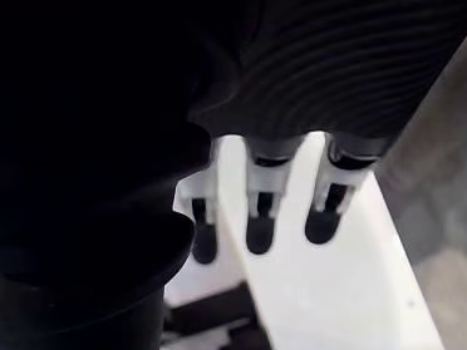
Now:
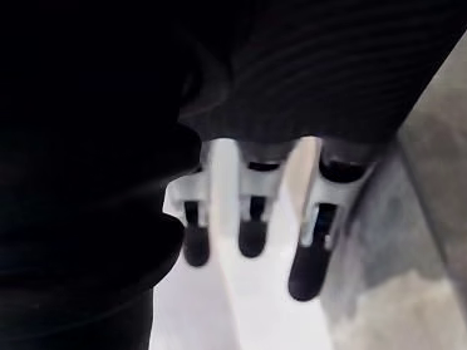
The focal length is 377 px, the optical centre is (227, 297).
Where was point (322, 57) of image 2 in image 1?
on the gripper
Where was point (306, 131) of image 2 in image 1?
on the gripper
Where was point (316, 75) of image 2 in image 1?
on the gripper
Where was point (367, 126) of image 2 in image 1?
on the gripper
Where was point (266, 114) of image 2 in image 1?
on the gripper
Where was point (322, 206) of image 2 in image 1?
on the gripper
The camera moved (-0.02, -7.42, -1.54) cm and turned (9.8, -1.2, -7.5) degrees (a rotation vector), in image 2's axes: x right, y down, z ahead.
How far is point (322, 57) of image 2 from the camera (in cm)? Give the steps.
In image 1: it moves with the camera, so can't triangulate
Estimated depth ≈ 6.1 cm
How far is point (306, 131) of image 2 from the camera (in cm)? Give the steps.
In image 1: it moves with the camera, so can't triangulate
Estimated depth ≈ 7.9 cm
